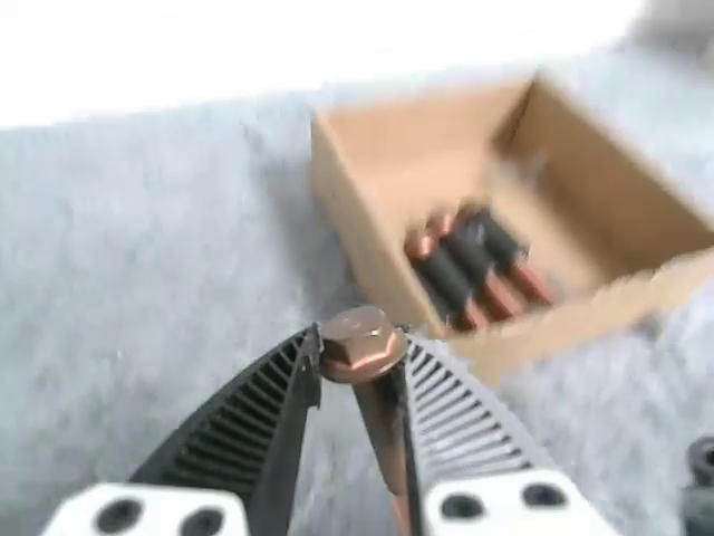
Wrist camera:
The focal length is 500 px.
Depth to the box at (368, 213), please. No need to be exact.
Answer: Somewhere near 0.23 metres.
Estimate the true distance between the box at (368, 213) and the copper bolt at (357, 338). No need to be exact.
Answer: I'd say 0.12 metres.
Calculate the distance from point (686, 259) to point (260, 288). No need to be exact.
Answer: roughly 0.21 metres
